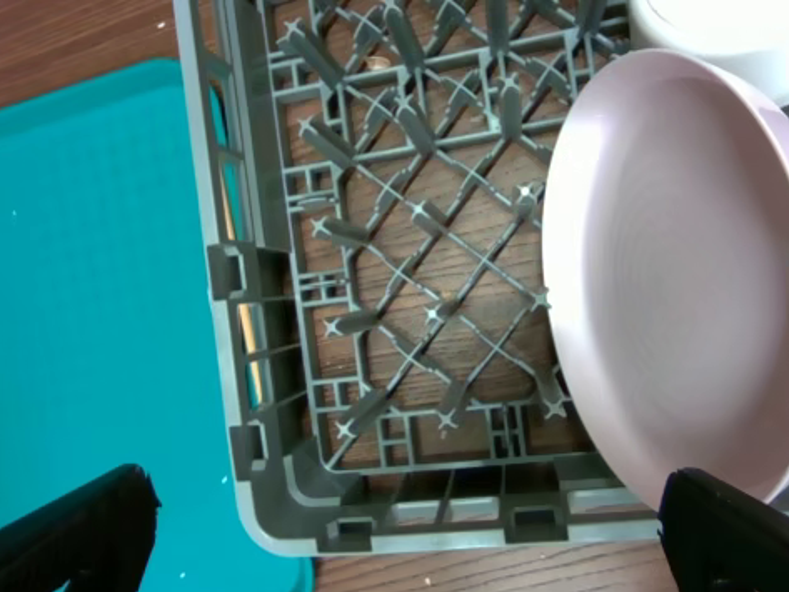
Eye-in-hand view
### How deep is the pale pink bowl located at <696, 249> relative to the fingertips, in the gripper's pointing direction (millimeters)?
The forward offset of the pale pink bowl located at <696, 249> from the gripper's fingertips along the tool axis is 133 millimeters.

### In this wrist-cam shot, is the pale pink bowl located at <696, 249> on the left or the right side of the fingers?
With respect to the fingers, the pale pink bowl located at <696, 249> is located on the right.

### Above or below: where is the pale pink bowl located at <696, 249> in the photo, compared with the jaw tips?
The pale pink bowl located at <696, 249> appears above the jaw tips in the photo.

